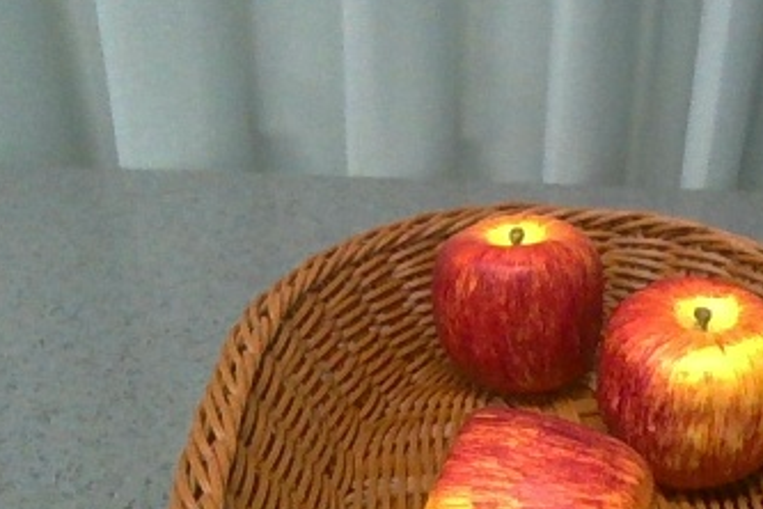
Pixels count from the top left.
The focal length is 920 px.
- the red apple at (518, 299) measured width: 6.5 cm
